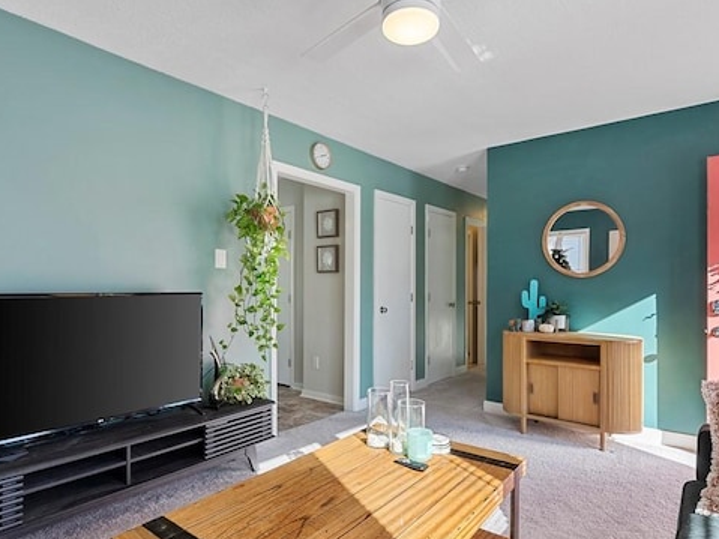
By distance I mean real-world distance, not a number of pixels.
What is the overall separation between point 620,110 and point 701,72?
581 millimetres

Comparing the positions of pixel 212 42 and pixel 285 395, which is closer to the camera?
pixel 212 42

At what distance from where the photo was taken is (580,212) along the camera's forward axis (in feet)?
11.7

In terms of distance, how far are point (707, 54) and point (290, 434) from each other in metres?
3.60

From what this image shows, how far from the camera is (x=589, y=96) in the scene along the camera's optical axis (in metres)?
2.94

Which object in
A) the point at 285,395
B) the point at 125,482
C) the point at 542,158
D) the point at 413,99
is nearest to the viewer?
the point at 125,482

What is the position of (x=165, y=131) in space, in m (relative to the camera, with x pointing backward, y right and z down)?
(-2.71, -1.18, -0.84)

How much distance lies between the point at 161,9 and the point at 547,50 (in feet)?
6.40

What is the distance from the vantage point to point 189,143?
2.84 m

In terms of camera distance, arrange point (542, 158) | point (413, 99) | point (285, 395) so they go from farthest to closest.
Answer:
point (285, 395), point (542, 158), point (413, 99)

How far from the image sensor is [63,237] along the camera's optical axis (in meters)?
2.27

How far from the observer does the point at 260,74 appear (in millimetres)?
2698

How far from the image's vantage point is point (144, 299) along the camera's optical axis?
7.72ft

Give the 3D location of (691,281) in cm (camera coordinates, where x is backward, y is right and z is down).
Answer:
(-305, 235, 9)

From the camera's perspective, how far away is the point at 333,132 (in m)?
3.69

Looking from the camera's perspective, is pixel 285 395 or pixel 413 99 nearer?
pixel 413 99

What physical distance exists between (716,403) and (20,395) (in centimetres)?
275

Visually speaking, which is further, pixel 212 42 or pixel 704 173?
pixel 704 173

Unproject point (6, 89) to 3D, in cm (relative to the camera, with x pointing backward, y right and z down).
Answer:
(-212, -168, -85)

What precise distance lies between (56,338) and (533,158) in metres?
3.66

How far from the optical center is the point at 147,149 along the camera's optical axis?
2623 millimetres

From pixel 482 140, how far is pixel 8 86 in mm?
3254

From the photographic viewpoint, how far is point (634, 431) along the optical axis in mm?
2903
